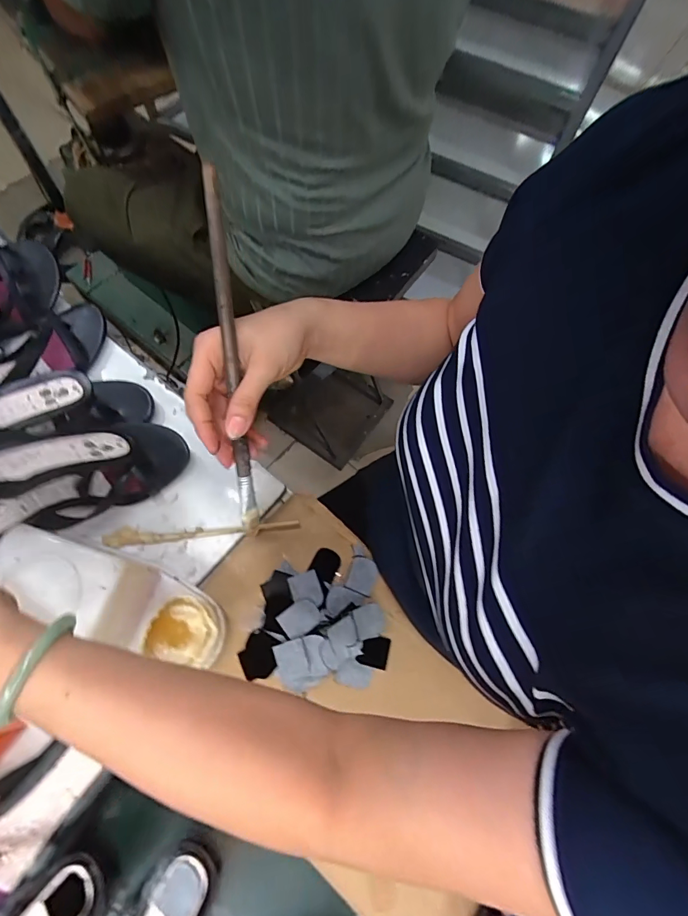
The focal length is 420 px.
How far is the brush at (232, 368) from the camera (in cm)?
31.8
